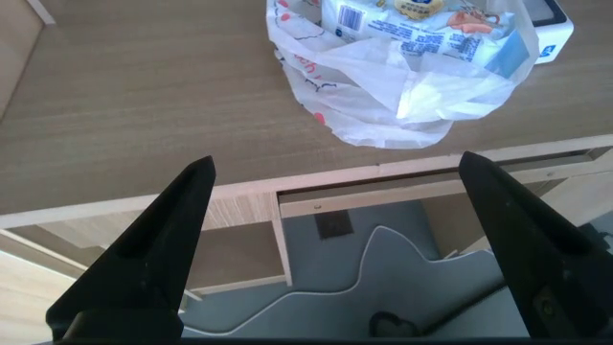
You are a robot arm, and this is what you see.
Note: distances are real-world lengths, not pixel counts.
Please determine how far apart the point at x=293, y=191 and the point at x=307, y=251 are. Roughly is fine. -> around 0.61 metres
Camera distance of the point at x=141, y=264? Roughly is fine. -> around 0.08 metres
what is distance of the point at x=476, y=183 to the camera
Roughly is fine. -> around 0.12 metres
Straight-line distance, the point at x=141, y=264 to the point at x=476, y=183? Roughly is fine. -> around 0.11 metres
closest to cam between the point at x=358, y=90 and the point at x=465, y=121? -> the point at x=358, y=90
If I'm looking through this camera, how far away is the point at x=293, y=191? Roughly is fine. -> around 0.44 metres
